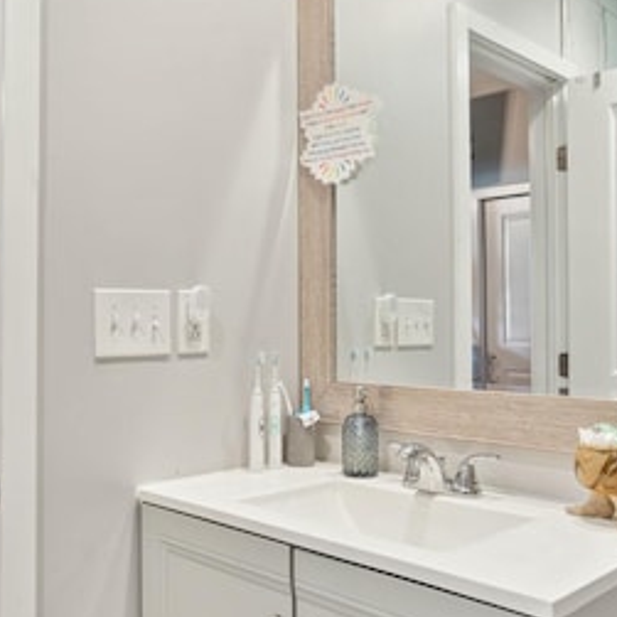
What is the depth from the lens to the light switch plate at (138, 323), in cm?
136.3
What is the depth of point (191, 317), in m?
1.443
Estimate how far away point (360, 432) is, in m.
1.457
